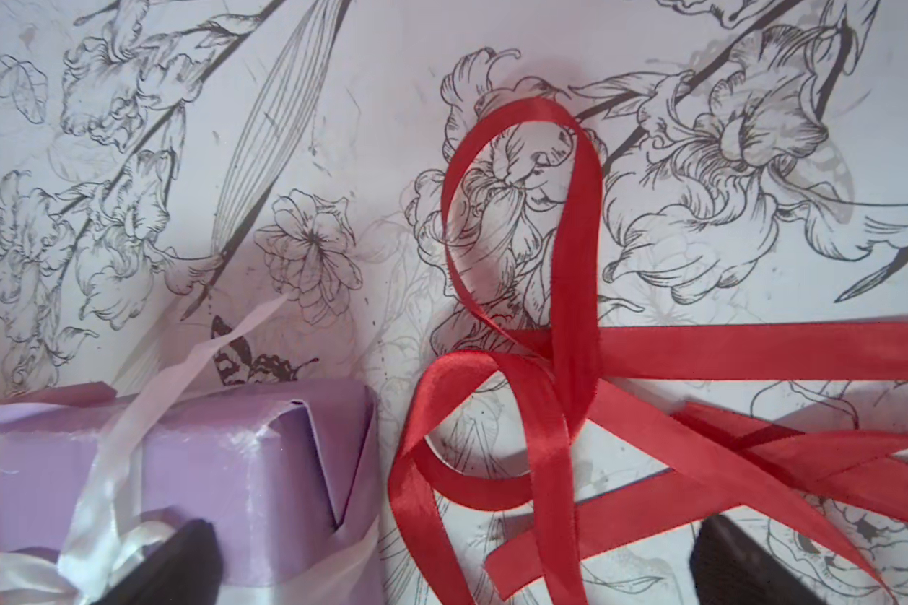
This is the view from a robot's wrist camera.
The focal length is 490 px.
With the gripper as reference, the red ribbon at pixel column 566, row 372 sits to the right.
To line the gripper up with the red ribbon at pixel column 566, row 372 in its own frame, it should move 44 mm to the right and 33 mm down.
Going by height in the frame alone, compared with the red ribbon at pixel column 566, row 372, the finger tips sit lower.
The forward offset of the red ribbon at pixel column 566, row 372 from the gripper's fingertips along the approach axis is 95 mm.
